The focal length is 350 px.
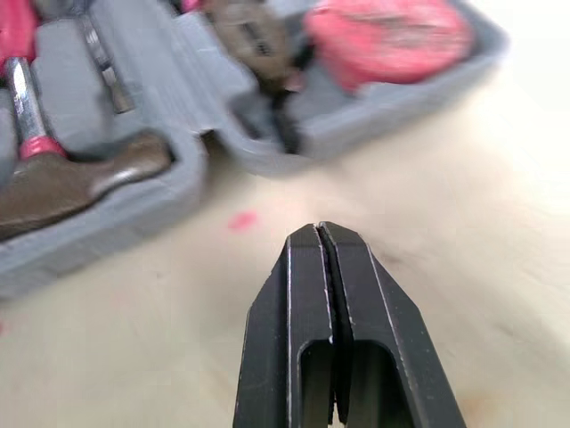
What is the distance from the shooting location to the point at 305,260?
72 mm

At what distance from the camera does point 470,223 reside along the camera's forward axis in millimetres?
122

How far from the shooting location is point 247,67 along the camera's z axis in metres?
0.135

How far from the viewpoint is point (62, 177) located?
10.9cm

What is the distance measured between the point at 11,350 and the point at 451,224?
145 mm

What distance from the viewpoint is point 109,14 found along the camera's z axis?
146 millimetres

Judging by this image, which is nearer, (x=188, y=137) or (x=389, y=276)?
(x=389, y=276)

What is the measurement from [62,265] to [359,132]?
0.105 m

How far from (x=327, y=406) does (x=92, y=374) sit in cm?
7.4

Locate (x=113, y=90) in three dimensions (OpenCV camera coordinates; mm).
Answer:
(-66, -47, 132)

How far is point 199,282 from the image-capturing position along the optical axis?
111 millimetres

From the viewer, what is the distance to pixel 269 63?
136 millimetres

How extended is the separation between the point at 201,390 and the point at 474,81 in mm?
144

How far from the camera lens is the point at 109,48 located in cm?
14.0

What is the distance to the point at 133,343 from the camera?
10.2cm

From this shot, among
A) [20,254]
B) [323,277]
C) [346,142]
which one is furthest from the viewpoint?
[346,142]

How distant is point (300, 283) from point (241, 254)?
51mm

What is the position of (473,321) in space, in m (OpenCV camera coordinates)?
(0.056, 0.033, 0.104)

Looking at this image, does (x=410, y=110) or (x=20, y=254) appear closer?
(x=20, y=254)

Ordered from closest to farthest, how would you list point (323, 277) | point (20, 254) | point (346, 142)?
point (323, 277) → point (20, 254) → point (346, 142)

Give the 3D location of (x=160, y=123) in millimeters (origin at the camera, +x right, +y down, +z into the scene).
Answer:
(-44, -31, 120)

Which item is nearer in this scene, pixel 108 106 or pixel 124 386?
pixel 124 386

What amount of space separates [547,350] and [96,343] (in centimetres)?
13.2
